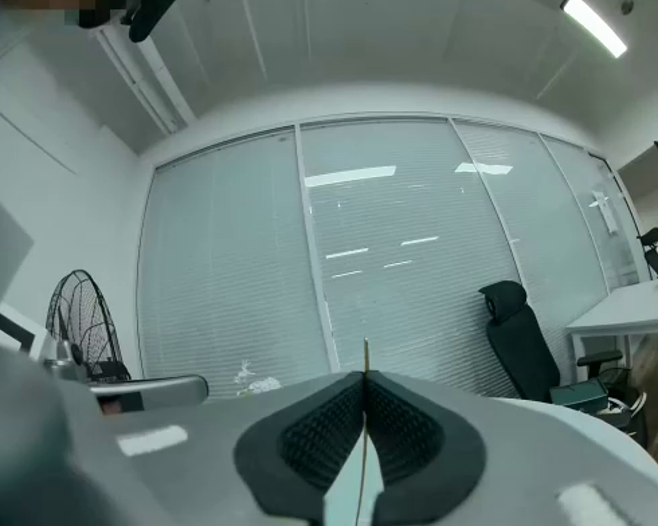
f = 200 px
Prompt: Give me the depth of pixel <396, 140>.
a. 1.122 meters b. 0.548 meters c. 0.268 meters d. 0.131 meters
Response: a.

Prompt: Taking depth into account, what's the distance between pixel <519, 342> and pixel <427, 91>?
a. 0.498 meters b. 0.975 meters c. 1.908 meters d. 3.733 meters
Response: c.

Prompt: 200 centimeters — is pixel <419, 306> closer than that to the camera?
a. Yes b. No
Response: a.

